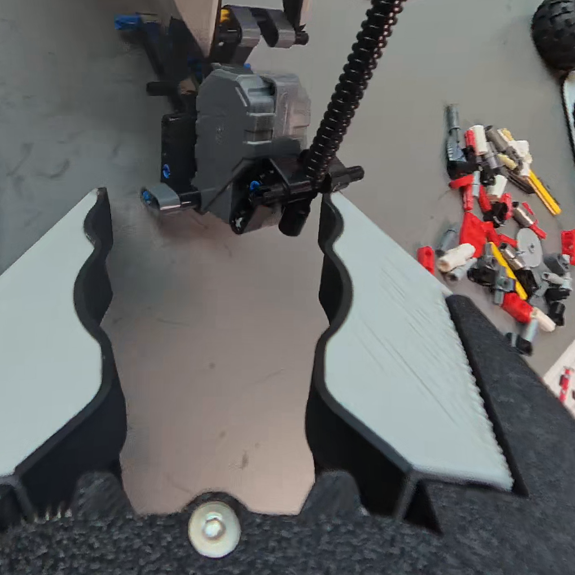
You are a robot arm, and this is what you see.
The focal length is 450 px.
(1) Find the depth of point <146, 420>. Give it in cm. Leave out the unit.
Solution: 15.0
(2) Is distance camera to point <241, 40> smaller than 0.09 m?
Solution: no
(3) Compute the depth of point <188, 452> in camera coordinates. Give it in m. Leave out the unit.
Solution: 0.158
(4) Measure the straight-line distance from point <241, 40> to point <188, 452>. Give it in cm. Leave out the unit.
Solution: 13.9
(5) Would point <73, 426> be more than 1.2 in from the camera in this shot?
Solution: yes
